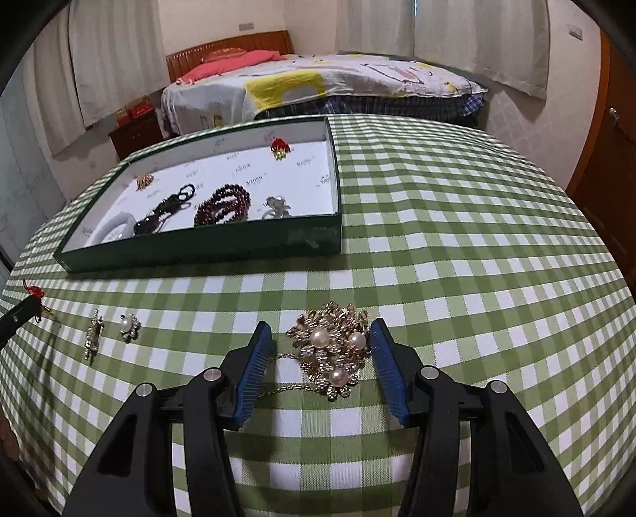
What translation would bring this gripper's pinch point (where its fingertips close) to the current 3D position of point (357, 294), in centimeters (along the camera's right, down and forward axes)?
(2.1, -1.9, 1.8)

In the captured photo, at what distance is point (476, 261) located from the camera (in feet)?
0.513

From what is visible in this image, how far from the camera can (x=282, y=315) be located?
14.0 cm

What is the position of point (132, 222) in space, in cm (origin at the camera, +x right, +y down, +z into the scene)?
(-20.7, -4.8, 20.4)

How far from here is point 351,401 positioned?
10.7 centimetres

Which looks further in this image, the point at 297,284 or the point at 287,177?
the point at 287,177

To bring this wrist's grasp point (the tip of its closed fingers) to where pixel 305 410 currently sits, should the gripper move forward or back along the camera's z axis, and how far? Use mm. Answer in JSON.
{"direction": "back", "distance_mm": 24}

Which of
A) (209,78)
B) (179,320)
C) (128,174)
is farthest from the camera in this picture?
(209,78)

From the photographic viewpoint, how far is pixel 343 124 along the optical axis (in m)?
0.390

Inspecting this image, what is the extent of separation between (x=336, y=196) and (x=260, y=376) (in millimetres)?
125

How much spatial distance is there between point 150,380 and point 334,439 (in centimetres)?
11.5

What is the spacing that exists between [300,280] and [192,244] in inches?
3.13

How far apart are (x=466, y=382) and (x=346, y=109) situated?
0.708 meters

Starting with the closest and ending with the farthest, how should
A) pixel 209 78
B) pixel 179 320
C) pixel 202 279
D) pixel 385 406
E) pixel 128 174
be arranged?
pixel 385 406, pixel 179 320, pixel 202 279, pixel 128 174, pixel 209 78

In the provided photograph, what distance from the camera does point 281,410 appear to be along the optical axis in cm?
10.5

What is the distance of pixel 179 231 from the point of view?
140 millimetres

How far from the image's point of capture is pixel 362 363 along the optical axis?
11.7cm

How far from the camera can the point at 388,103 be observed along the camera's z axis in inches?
26.70

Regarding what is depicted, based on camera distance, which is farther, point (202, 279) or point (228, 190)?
point (228, 190)

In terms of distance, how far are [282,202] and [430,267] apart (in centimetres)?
11.9

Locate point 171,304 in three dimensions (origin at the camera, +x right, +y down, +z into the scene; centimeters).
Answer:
(-10.6, 2.7, 14.8)

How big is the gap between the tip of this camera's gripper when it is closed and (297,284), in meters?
0.039

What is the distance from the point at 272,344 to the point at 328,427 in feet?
0.180

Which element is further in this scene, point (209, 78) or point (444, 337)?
point (209, 78)

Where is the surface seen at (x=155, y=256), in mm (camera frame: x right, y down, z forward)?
(-131, -8, 160)

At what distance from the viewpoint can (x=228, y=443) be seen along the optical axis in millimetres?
92

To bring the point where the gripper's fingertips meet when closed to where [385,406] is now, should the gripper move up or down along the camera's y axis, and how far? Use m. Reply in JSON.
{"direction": "down", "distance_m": 0.033}
